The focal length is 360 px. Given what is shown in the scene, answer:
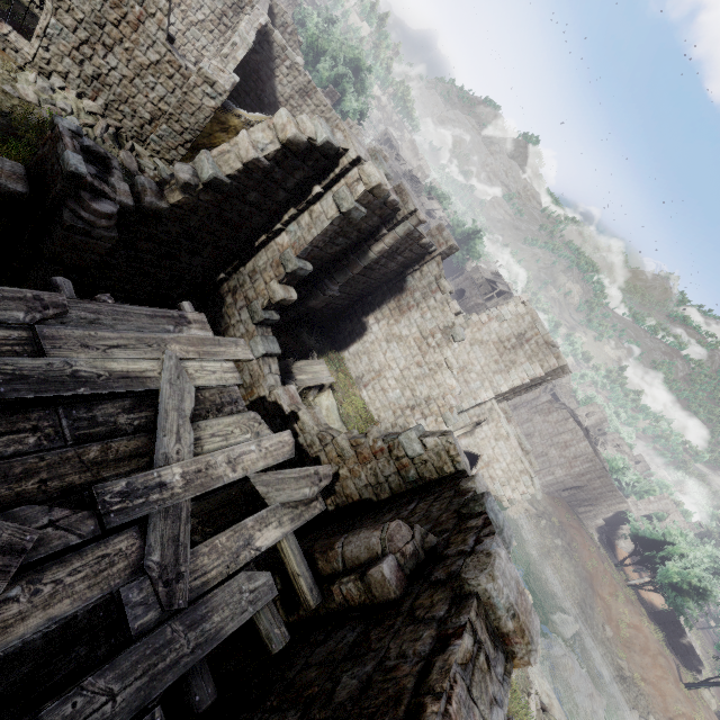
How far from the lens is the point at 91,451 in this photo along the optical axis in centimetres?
308

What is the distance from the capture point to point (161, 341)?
425 centimetres

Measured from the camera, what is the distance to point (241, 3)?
1964 cm

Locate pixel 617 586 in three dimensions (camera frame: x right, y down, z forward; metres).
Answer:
(29.19, 25.74, 40.88)

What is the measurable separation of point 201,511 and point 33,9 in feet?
81.5

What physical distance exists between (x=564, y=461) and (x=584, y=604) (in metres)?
14.4

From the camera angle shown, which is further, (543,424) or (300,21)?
(300,21)

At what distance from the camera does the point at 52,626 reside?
7.74 ft

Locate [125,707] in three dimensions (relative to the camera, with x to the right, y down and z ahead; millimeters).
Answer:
(-1559, 2307, 2393)

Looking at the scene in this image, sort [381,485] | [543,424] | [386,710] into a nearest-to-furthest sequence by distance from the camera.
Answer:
[386,710], [381,485], [543,424]

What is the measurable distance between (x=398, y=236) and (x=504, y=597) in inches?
517

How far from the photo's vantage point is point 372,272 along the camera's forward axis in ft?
57.7

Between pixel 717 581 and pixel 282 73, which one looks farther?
pixel 717 581

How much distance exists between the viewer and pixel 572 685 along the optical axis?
26.6 metres

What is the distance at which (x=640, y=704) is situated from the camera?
3356 cm

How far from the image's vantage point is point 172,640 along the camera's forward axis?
2.77 metres

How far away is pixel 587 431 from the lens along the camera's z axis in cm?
5303

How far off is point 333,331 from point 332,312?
1.59m

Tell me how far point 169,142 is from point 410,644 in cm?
1947

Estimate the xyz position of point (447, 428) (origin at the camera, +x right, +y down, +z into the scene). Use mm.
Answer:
(4401, 3436, 18172)

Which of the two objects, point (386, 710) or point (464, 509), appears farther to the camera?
point (464, 509)

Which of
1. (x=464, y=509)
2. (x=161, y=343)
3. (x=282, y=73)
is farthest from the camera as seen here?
(x=282, y=73)

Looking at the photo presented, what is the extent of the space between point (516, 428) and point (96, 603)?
2529cm
